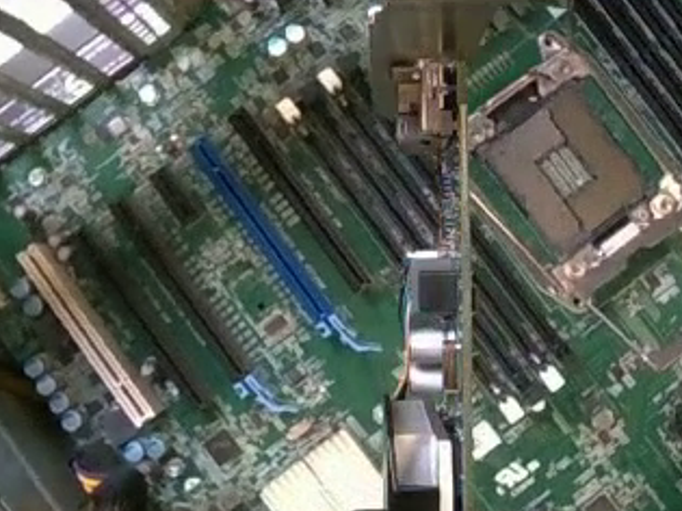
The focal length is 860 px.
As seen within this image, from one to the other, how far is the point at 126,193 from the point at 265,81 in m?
0.075

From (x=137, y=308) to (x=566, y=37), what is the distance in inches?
8.25

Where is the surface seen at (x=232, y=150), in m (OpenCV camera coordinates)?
(-0.045, -0.044, 0.358)

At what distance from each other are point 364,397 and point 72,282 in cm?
13.0

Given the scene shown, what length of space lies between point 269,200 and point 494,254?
0.096m

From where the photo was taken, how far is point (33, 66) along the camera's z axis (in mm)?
302

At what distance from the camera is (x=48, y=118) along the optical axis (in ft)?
1.152

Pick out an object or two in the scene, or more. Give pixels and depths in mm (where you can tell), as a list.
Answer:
- gpu (429,330)
- black strips (366,191): 353 mm
- socket (568,169): 350 mm

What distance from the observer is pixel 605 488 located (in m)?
0.346

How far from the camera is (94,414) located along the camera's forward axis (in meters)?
0.359

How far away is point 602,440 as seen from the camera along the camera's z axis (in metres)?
0.346

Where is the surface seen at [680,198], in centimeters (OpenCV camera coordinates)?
(13.9, -2.3, 34.3)

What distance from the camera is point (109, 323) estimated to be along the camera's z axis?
14.17 inches

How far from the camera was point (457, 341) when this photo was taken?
135 mm

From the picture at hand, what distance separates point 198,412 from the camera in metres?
0.357
